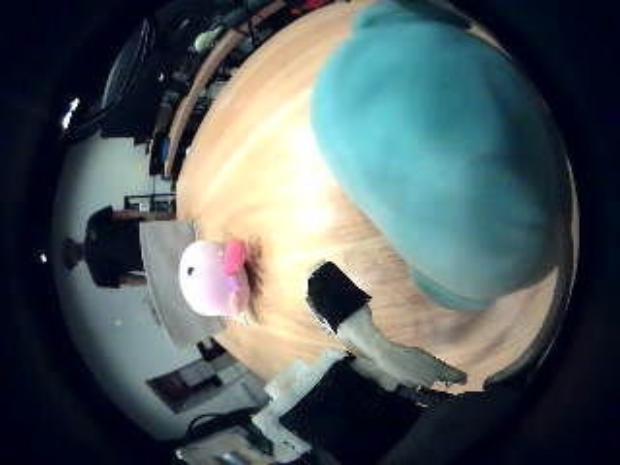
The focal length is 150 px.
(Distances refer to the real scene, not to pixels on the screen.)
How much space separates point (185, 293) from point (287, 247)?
0.533ft

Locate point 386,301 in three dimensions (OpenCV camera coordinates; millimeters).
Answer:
(62, 57, 100)

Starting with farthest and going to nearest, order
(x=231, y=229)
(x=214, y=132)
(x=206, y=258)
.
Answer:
(x=214, y=132) > (x=231, y=229) > (x=206, y=258)

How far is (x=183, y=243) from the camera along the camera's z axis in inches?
12.07

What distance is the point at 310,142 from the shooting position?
123mm

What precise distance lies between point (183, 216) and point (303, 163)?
23.54 inches

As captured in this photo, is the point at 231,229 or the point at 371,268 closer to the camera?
the point at 371,268

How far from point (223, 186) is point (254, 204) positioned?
10.2 cm

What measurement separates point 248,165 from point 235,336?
0.401 meters

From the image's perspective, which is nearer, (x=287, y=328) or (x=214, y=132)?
(x=287, y=328)

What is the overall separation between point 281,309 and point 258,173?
6.84 inches

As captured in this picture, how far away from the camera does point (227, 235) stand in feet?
0.759

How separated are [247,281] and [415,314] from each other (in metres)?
0.190

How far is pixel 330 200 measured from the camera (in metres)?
0.119

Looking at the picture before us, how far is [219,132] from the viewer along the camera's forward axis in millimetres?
233

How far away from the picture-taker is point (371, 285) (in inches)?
4.18

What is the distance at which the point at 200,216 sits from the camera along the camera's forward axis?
31.8 centimetres

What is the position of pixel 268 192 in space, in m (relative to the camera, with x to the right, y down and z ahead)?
(-0.045, -0.041, 0.161)

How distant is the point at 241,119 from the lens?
18.7 cm

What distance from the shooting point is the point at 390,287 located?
98mm

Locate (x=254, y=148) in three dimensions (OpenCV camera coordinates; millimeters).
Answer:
(-69, -106, 170)

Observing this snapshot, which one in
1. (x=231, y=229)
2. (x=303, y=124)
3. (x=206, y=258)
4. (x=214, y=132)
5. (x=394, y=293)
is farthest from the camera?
(x=214, y=132)

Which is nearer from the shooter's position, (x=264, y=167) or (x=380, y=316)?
(x=380, y=316)
